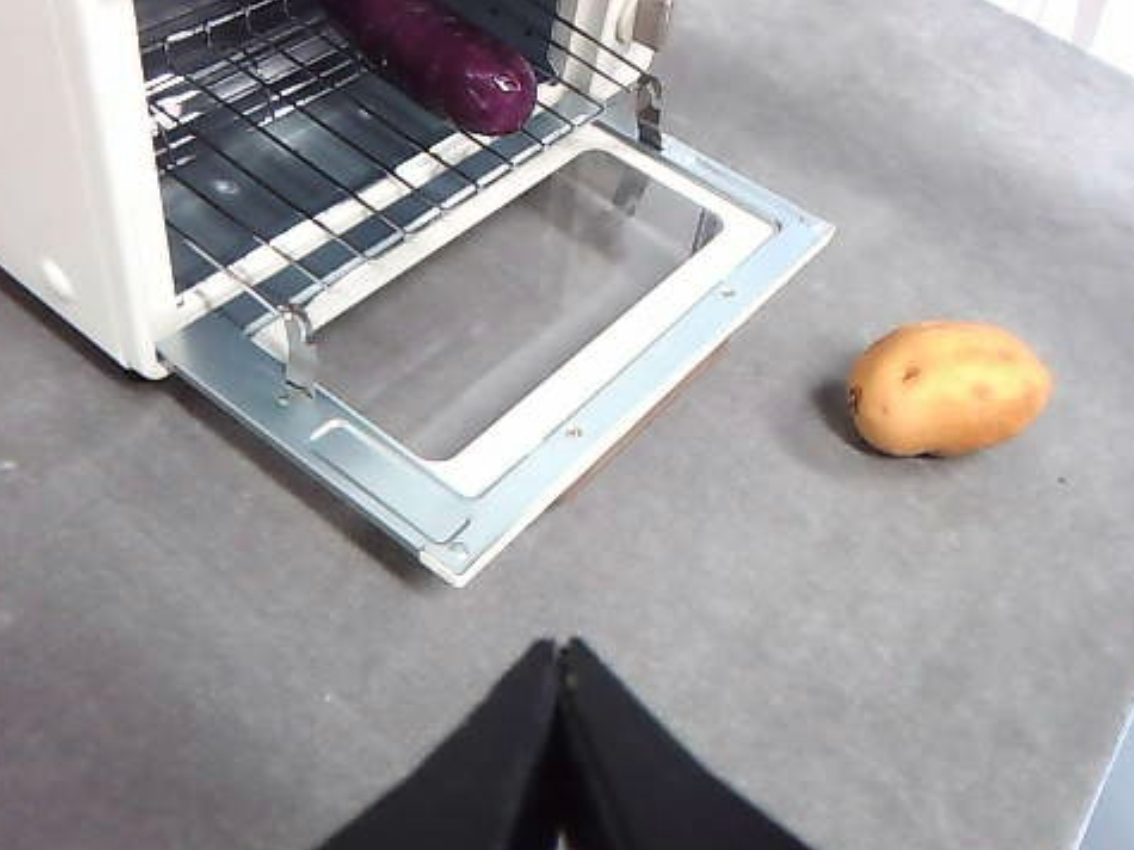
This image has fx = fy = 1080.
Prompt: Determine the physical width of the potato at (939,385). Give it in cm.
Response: about 6.0 centimetres

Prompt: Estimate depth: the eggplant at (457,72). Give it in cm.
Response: about 51.8 centimetres

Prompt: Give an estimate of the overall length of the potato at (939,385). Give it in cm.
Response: about 9.2 centimetres

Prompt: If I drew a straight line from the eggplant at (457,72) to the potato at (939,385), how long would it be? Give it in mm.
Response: about 268 millimetres

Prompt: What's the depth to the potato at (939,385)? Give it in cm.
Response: about 48.6 centimetres

